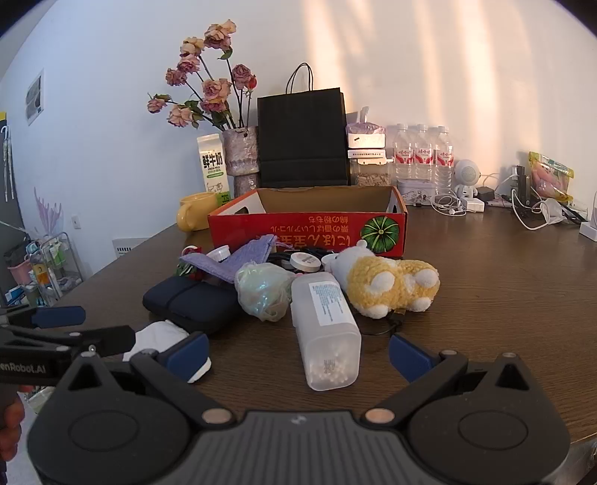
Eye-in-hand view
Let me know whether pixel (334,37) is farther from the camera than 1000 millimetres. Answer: no
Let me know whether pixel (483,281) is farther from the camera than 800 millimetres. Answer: no
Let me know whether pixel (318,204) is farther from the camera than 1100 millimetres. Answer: no
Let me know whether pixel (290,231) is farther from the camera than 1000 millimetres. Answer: no
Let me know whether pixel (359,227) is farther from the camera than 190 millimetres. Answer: yes
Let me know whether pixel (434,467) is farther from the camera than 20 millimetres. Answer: yes
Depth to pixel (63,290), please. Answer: 1374 millimetres
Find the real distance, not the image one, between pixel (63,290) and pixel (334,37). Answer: 2052 millimetres
